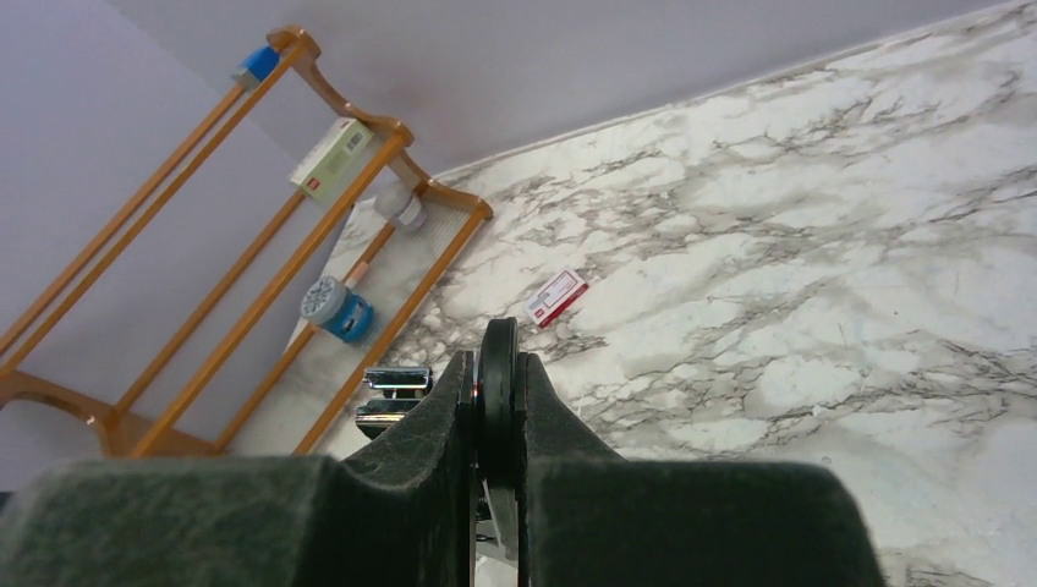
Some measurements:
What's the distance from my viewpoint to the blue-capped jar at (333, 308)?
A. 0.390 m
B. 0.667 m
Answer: B.
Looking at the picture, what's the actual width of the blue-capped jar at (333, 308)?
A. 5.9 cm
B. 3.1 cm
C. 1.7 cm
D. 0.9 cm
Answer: A.
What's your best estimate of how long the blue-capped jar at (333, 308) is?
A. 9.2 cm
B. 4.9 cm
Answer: A.
